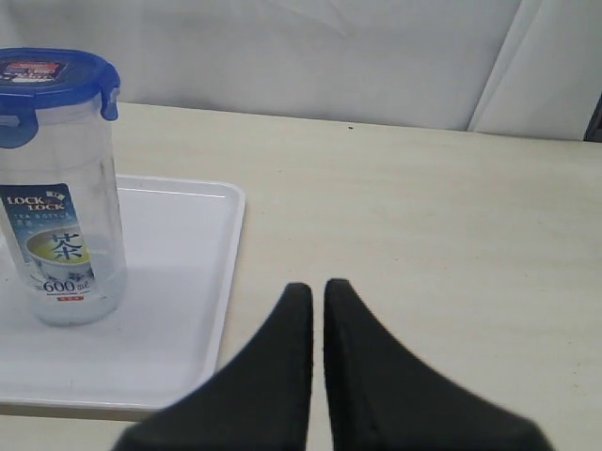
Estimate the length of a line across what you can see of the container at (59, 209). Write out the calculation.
True size ~ 18.9 cm
Opposite edges: (56, 49), (65, 324)
Size in the image = sqrt((65 - 56)**2 + (324 - 49)**2) = 275 px
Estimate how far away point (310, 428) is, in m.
0.30
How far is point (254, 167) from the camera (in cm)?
56.1
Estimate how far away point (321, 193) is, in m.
0.53
